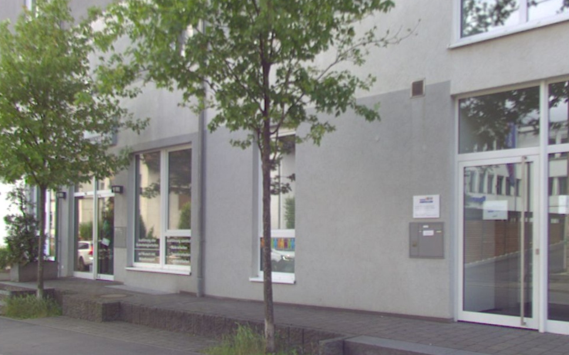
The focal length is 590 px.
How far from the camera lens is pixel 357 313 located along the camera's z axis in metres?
8.70

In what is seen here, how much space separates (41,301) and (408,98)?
26.5 feet

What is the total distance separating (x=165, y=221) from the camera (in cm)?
1254

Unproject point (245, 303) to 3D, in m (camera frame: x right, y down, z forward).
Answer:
(-0.70, 2.16, 10.22)

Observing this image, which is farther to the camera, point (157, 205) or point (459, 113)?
point (157, 205)

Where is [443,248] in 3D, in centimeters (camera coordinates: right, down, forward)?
(210, 92, 776)

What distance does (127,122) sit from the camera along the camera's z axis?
13.6 metres

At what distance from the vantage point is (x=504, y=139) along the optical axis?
29.7 feet

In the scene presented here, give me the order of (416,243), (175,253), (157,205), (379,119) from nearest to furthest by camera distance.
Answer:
(379,119)
(416,243)
(175,253)
(157,205)

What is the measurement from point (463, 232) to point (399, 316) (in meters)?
1.46

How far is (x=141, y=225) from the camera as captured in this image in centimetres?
1366

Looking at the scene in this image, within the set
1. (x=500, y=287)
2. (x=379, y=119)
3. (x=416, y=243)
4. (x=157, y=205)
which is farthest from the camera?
(x=157, y=205)

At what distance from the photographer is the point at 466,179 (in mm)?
7797

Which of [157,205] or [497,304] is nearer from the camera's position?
[497,304]

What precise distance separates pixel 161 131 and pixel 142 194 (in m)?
1.92

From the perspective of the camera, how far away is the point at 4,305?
39.2 feet

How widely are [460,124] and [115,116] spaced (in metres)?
6.79

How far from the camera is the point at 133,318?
33.3 feet

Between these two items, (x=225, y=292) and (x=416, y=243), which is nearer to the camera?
(x=416, y=243)

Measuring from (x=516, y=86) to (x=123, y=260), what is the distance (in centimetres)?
937

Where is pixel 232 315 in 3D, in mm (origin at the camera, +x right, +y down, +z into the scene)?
(-779, 2013, 8625)

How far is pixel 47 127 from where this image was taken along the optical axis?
35.2 feet

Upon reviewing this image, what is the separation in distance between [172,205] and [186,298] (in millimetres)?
2298
